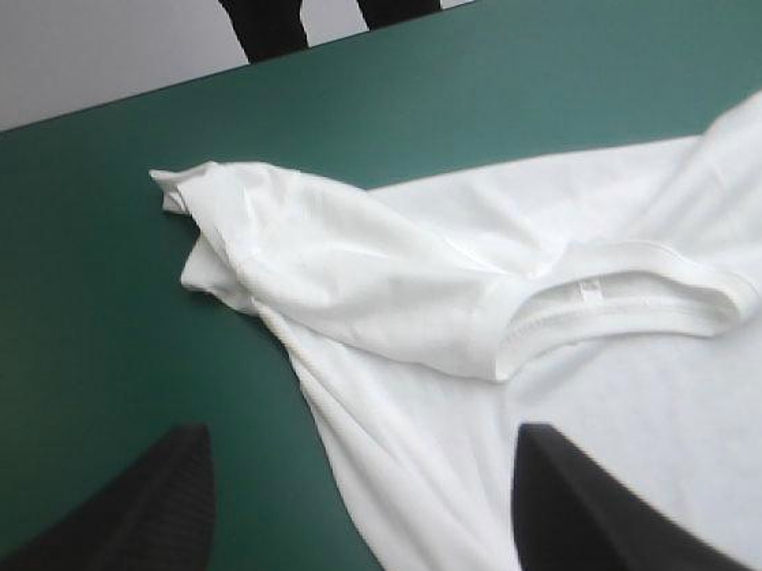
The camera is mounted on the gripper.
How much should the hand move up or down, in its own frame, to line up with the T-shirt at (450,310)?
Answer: You'd move 108 millimetres down.
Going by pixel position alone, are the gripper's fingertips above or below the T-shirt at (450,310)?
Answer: In the picture, the gripper's fingertips are below the T-shirt at (450,310).
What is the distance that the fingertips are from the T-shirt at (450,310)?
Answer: Something like 363 millimetres.
